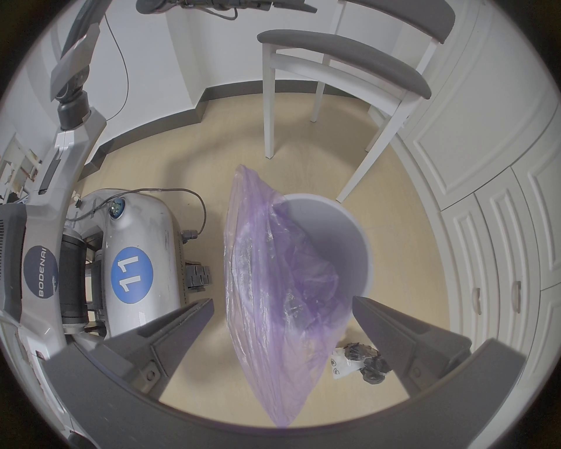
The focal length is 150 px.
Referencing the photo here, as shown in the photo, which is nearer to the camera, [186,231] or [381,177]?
[186,231]

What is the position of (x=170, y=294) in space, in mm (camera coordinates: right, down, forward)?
(-183, 115, 203)

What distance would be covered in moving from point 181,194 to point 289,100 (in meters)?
0.845

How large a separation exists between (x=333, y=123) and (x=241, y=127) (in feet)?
1.646

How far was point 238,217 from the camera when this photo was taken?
0.771ft

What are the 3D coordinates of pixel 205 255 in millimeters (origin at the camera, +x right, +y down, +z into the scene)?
(-241, 99, 447)

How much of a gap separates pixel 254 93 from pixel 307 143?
2.009 ft

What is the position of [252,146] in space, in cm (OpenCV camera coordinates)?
(-12.6, -34.8, 61.9)

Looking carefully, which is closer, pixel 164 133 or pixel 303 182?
pixel 303 182

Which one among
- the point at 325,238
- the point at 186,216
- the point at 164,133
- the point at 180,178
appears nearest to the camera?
the point at 325,238

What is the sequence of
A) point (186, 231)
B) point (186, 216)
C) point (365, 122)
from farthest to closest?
point (365, 122)
point (186, 216)
point (186, 231)

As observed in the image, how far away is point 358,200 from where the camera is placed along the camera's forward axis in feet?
1.805

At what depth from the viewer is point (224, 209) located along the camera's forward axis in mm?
509

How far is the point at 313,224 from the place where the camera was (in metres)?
0.307

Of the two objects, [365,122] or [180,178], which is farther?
[365,122]

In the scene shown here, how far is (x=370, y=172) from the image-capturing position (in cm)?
61.1

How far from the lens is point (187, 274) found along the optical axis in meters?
0.305

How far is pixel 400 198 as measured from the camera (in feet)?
1.869

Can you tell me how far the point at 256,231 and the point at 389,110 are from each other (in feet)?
1.122

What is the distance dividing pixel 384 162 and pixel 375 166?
0.075 metres

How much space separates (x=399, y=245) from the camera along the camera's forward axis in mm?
490

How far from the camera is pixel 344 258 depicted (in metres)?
0.272

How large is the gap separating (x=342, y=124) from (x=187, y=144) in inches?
33.10
